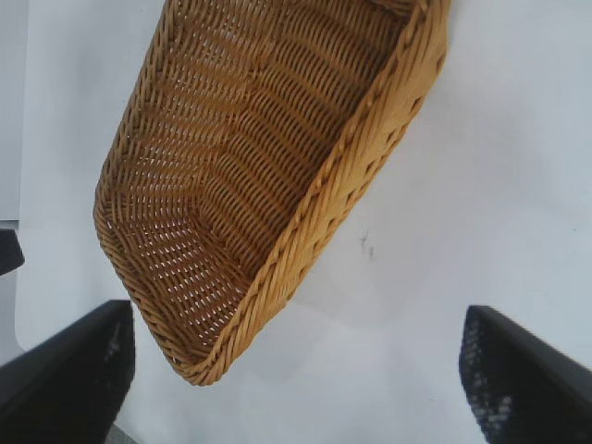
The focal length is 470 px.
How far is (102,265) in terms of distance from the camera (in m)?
0.503

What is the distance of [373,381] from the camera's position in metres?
0.302

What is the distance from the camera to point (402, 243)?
0.293 metres

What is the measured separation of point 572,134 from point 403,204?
0.096 meters

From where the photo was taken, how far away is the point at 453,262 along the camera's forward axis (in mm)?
274

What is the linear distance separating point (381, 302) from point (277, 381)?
0.108 m

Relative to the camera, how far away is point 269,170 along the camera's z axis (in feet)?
1.169

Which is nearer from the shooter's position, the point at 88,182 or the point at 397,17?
the point at 397,17

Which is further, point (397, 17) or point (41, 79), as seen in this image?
point (41, 79)

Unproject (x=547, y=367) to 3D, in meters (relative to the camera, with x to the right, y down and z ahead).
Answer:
(0.046, 0.029, 0.089)

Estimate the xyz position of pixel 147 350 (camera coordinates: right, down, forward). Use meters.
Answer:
(-0.144, 0.132, 0.453)

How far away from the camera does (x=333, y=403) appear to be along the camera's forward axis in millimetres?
320

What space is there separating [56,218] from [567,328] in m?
0.531

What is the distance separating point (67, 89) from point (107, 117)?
94 mm

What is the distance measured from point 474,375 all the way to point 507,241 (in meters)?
0.161

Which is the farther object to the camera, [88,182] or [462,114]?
[88,182]

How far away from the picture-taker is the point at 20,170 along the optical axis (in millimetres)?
624

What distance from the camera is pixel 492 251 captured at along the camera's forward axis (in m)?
0.261

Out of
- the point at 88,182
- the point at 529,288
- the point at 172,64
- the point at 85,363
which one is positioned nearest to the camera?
the point at 85,363

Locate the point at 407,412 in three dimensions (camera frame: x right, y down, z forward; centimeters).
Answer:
(6.5, 12.1, 28.8)

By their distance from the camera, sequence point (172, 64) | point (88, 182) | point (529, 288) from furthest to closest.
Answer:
point (88, 182), point (172, 64), point (529, 288)

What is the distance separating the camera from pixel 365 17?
1.023 feet

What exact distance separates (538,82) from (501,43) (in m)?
0.031
